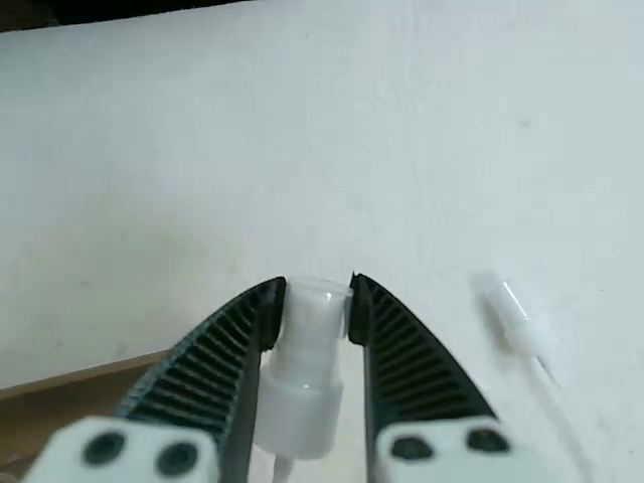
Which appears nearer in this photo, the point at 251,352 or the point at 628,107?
the point at 251,352

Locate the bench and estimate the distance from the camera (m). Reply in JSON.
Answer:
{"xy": [200, 150], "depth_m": 0.303}

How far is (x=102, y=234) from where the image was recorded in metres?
0.29

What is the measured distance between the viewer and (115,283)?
0.28 meters

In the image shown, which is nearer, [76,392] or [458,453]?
[458,453]

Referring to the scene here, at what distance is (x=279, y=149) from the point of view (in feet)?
0.99

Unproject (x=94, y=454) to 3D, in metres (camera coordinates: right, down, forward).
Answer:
(-0.039, 0.034, 0.073)

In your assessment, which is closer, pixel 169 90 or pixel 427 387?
pixel 427 387

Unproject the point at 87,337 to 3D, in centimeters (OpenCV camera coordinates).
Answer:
(-15.1, 5.8, 27.6)

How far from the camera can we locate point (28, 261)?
0.29 m

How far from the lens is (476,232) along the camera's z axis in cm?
28.1

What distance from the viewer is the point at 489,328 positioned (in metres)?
0.27

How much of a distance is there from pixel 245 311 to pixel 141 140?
0.23 metres

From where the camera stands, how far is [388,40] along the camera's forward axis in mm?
317

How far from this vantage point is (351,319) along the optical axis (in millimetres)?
135

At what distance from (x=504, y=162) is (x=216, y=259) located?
0.633ft

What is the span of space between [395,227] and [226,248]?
10.7 centimetres

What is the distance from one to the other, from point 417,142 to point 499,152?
0.05 metres
